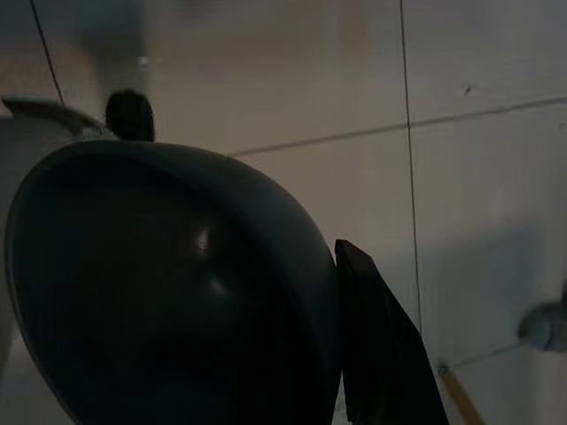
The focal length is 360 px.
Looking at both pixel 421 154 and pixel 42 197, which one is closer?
pixel 42 197

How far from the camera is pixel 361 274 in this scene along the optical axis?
7.9cm

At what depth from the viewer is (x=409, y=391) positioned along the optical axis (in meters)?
0.060

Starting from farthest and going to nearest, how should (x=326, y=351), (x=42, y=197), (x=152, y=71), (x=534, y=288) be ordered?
(x=534, y=288)
(x=152, y=71)
(x=42, y=197)
(x=326, y=351)

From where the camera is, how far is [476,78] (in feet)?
2.098

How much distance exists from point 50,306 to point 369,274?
0.097 metres

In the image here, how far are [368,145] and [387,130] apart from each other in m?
0.042

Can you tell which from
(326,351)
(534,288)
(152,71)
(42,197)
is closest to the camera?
(326,351)

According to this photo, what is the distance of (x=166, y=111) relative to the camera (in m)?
0.539

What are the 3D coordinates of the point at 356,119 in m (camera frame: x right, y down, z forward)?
(0.122, -0.147, 0.603)

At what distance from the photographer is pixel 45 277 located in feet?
0.349

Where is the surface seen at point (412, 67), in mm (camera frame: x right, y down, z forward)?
(217, -236, 605)

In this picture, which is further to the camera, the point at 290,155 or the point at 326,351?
the point at 290,155

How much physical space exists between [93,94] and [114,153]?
52.9 cm

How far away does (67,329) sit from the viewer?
0.376 feet

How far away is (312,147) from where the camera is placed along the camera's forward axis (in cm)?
60.1

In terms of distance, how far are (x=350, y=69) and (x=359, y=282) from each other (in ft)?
1.879

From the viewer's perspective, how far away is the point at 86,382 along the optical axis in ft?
0.377

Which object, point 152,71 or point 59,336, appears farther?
point 152,71

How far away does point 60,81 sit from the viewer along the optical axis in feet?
1.662

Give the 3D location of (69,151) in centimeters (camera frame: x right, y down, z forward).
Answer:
(-4.4, -1.1, 7.3)

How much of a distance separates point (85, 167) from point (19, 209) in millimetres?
24

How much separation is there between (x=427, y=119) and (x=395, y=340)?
2.084 feet
